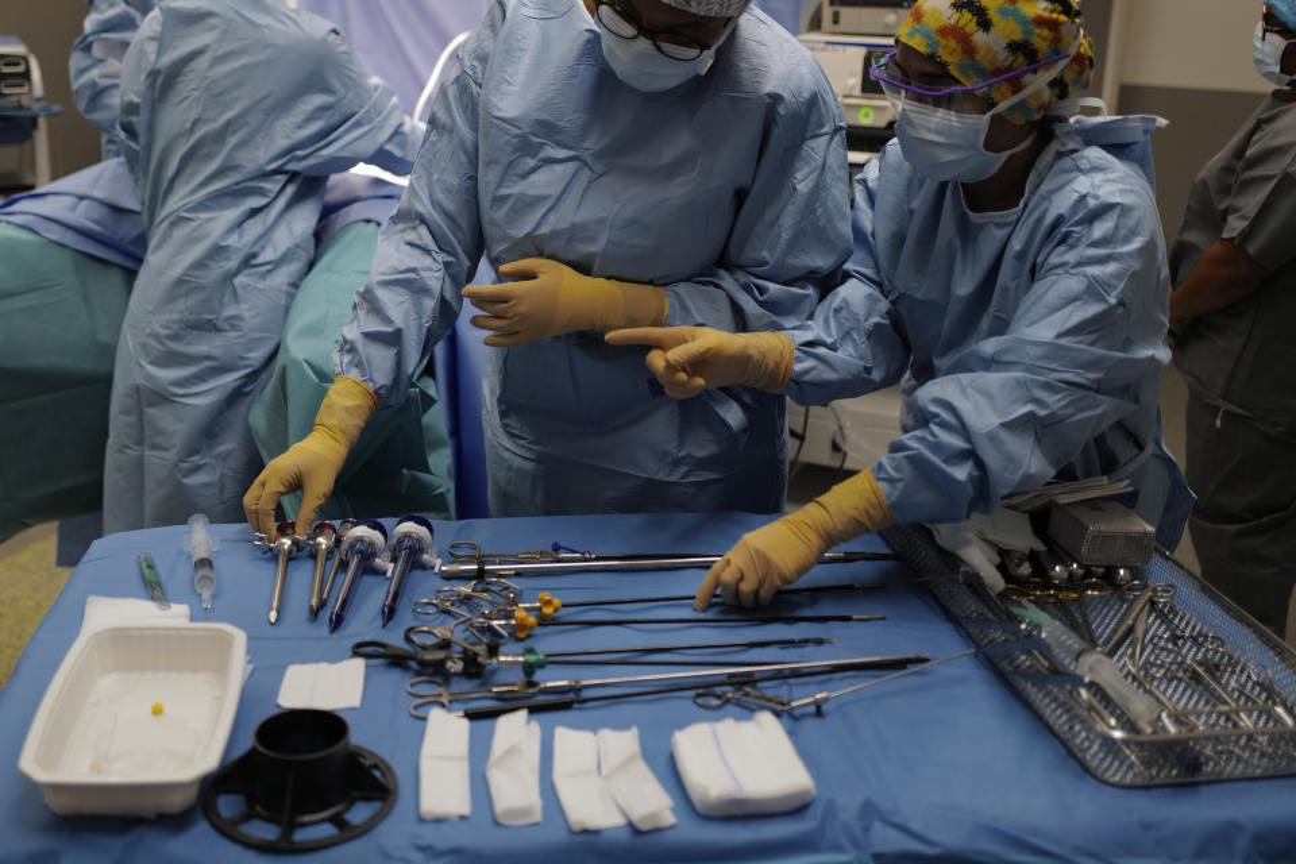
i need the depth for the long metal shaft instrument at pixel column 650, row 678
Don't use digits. one hundred fifty-four centimetres
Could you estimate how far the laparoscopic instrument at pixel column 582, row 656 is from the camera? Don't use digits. one hundred fifty-seven centimetres
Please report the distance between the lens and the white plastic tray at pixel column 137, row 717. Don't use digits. one hundred forty-five centimetres
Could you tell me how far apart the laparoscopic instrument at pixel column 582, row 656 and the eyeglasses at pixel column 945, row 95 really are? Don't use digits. sixty-four centimetres
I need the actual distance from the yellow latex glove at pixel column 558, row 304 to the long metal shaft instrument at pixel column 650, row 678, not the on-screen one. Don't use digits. forty-four centimetres
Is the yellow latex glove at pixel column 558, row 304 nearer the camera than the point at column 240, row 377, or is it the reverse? the yellow latex glove at pixel column 558, row 304
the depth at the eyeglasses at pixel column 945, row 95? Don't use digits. one hundred sixty-eight centimetres
